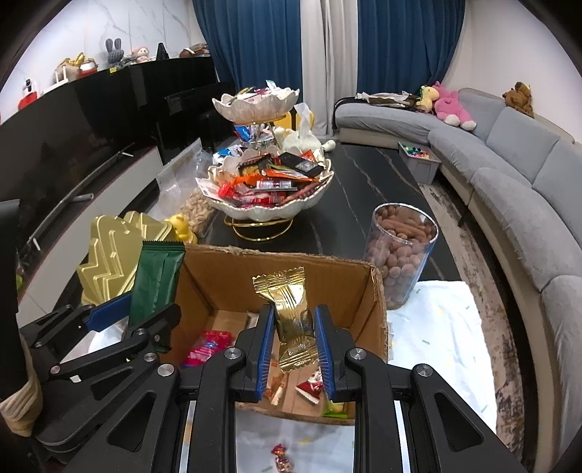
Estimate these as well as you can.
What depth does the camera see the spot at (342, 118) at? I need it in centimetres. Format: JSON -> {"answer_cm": 148.3}
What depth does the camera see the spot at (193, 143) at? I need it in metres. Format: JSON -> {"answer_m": 0.479}
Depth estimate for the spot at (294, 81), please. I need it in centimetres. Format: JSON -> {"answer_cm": 183.2}
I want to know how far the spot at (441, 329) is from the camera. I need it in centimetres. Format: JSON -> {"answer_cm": 29.0}
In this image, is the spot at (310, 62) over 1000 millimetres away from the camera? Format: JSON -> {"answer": true}
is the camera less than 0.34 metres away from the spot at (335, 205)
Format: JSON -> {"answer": false}
